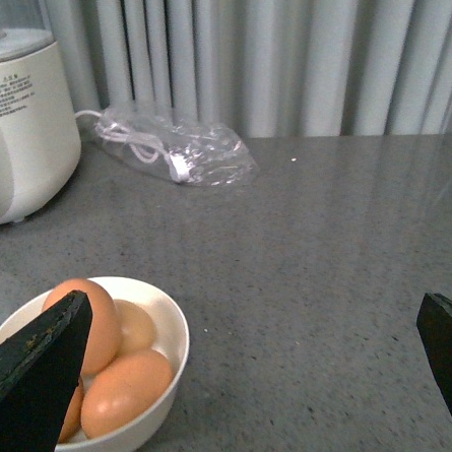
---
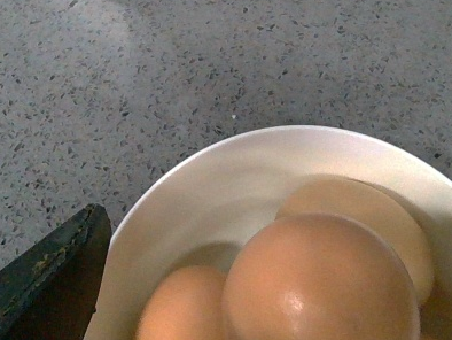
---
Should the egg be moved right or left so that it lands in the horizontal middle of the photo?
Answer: left
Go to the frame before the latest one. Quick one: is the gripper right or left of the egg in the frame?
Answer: right
